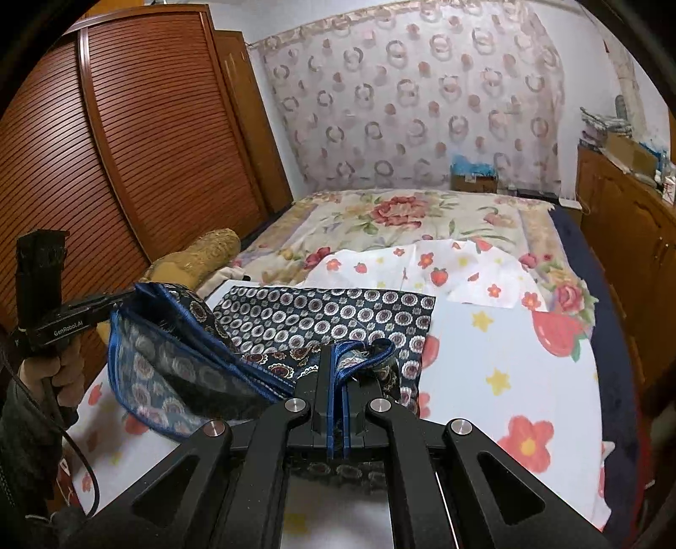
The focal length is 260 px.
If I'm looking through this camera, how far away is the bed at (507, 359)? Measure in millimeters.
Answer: The depth is 242 millimeters.
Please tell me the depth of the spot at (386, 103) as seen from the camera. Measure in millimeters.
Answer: Looks like 1551 millimeters.
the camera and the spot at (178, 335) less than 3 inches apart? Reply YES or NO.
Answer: NO
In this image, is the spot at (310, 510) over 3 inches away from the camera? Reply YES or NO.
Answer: YES
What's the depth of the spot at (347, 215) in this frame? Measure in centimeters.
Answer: It's about 125.1 centimeters away.
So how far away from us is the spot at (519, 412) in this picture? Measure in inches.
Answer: 7.6 inches from the camera.
